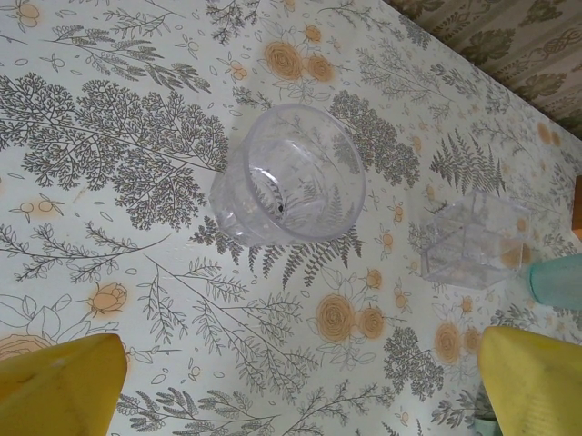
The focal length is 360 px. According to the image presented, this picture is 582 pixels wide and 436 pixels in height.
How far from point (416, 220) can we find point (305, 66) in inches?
7.72

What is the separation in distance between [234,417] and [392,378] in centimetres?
15.2

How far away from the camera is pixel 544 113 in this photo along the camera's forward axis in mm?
631

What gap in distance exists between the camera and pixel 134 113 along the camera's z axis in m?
0.25

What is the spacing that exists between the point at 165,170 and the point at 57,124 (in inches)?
2.78

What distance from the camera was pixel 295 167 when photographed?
0.27 m

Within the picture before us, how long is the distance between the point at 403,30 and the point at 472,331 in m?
0.37

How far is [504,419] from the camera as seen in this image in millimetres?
84

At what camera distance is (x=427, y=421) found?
331 millimetres

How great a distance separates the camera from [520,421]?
7.8 centimetres

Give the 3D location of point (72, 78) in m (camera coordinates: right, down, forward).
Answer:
(-0.148, -0.093, 0.234)

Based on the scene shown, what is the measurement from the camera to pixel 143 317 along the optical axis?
22.7cm

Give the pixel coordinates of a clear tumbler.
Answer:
(289,177)

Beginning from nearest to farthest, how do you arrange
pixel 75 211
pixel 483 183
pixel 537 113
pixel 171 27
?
pixel 75 211
pixel 171 27
pixel 483 183
pixel 537 113

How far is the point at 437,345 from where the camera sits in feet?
1.18

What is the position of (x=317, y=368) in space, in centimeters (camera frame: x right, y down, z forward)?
(1.9, 12.0, 28.4)

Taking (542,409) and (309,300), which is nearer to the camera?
(542,409)

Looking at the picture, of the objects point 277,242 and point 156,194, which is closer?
point 277,242
